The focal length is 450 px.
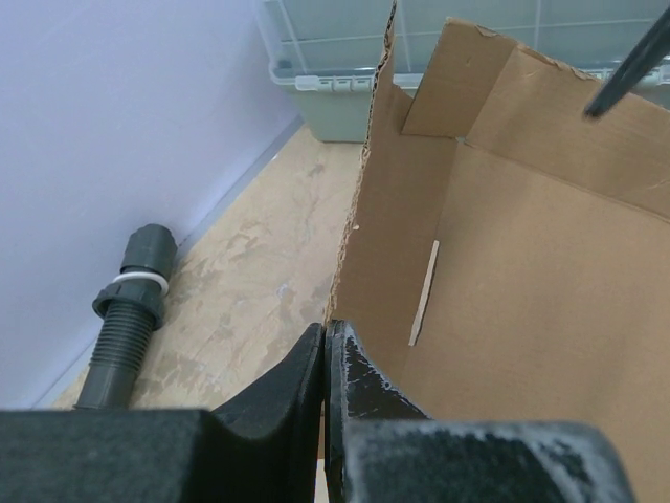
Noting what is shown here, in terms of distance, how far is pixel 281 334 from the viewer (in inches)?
17.59

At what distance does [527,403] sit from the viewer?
0.23m

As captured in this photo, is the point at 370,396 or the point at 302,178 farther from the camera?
the point at 302,178

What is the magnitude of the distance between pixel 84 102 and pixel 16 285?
19.1 centimetres

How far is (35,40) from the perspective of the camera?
0.39 meters

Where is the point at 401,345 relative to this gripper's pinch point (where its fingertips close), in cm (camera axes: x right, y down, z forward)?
(3.4, 2.1, 7.5)

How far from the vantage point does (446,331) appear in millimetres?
233

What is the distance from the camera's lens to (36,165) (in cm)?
42.6

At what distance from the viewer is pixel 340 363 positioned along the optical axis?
4.36 inches

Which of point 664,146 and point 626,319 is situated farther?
point 626,319

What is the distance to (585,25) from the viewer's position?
33.9 cm

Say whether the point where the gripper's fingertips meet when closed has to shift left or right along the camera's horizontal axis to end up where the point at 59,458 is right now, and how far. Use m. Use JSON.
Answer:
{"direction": "left", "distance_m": 0.019}

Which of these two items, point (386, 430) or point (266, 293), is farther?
point (266, 293)

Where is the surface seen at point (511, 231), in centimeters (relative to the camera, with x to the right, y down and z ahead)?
(9.9, -1.1, 24.8)

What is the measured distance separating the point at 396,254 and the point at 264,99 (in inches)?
17.18

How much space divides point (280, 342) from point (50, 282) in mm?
248

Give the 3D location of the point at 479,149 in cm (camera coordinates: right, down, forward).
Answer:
(8.2, -5.7, 24.9)

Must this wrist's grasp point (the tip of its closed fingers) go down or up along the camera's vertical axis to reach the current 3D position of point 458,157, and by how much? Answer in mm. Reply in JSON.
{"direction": "up", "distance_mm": 78}

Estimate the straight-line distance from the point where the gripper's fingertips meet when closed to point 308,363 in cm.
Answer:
3.9

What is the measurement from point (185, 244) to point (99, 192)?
0.11 metres

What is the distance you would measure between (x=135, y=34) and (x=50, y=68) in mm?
85

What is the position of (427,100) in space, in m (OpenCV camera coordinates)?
(0.046, -0.074, 0.218)

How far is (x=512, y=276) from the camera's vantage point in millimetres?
244

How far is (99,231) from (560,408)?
465 millimetres

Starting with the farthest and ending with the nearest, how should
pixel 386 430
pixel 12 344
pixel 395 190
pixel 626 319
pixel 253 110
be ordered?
1. pixel 253 110
2. pixel 12 344
3. pixel 626 319
4. pixel 395 190
5. pixel 386 430

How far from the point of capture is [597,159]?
0.24 meters

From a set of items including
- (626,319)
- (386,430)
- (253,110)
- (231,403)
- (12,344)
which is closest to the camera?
(386,430)
